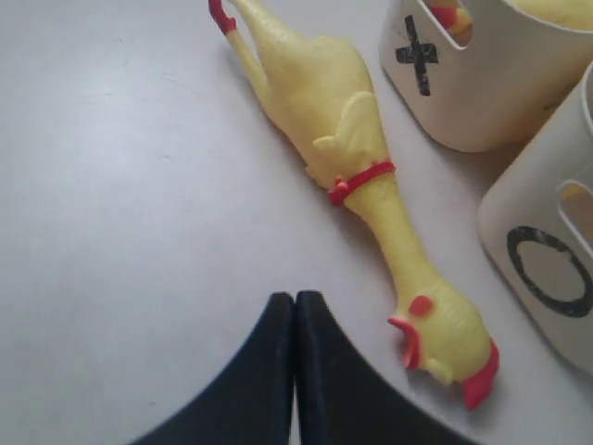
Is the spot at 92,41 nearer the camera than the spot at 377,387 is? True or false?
false
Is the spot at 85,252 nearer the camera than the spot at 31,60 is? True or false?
true
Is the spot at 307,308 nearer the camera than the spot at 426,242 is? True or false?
true
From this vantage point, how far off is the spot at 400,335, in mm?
318 mm
